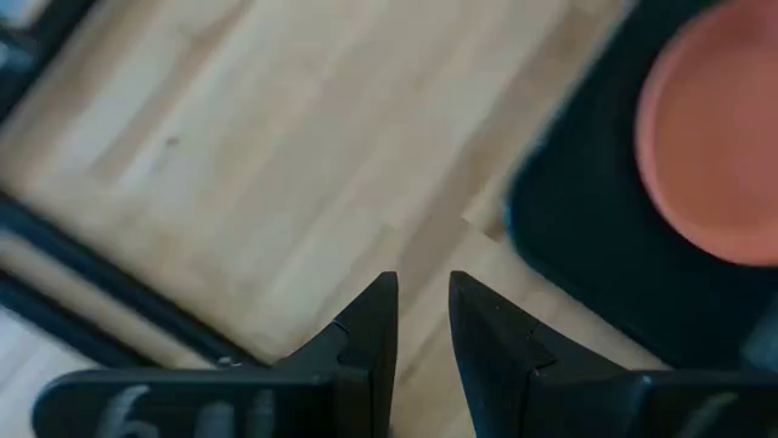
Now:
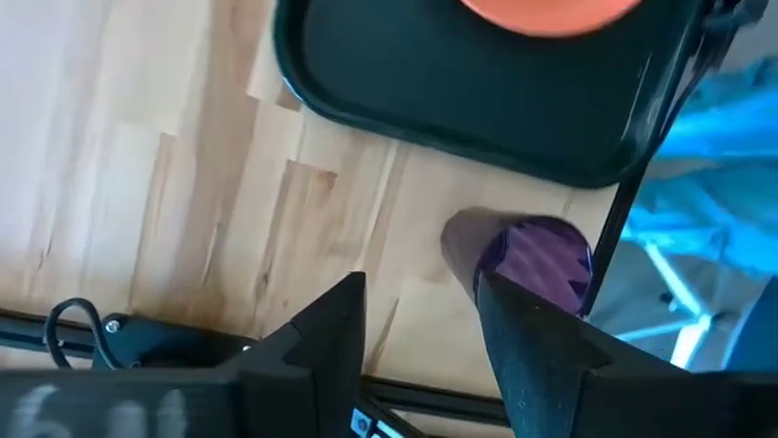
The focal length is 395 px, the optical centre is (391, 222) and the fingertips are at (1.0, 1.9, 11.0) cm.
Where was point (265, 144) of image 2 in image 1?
[461, 257]
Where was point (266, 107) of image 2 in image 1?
[474, 232]
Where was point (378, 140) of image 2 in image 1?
[549, 286]
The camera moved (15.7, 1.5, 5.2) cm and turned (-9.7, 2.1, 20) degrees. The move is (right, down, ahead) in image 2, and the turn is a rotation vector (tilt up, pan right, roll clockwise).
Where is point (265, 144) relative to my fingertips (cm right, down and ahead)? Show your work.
Match in image 1: (461, 257)
Lens distortion: small
Without the rotation = (461, 257) rotated by (9.7, -2.1, -20) degrees = (443, 168)
Shift in x = 443 - 265 = 178 px
Pixels from centre = 443 - 391 = 52 px
Depth = (focal length * move right - pixels from centre * move ahead) / shift = (395 * 15.7 - 52 * 5.2) / 178 = (6201.5 - 270.4) / 178 = 5931.1 / 178 = 33.3 cm
Right of the camera = (x - centre x) * depth / focal length = (265 - 391) * 33.3 / 395 = -10.6 cm
Down from the camera = (y - centre y) * depth / focal length = (144 - 222) * 33.3 / 395 = -6.6 cm
From the fingertips = (right, down, depth) - fingertips = (-10.6, -6.6, 33.3) - (1.0, 1.9, 11.0) = (-11.6, -8.5, 22.3) cm
Would the fingertips close on that exact spot? no
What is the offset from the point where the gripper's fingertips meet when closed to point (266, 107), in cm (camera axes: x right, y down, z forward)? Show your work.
Match in image 1: (474, 232)
Lens distortion: small
Without the rotation = (474, 232) rotated by (9.7, -2.1, -20) degrees = (447, 139)
Shift in x = 447 - 266 = 181 px
Pixels from centre = 447 - 391 = 56 px
Depth = (focal length * move right - pixels from centre * move ahead) / shift = (395 * 15.7 - 56 * 5.2) / 181 = (6201.5 - 291.2) / 181 = 5910.3 / 181 = 32.7 cm
Right of the camera = (x - centre x) * depth / focal length = (266 - 391) * 32.7 / 395 = -10.3 cm
Down from the camera = (y - centre y) * depth / focal length = (107 - 222) * 32.7 / 395 = -9.5 cm
From the fingertips = (right, down, depth) - fingertips = (-10.3, -9.5, 32.7) - (1.0, 1.9, 11.0) = (-11.3, -11.4, 21.7) cm
Would the fingertips close on that exact spot? no
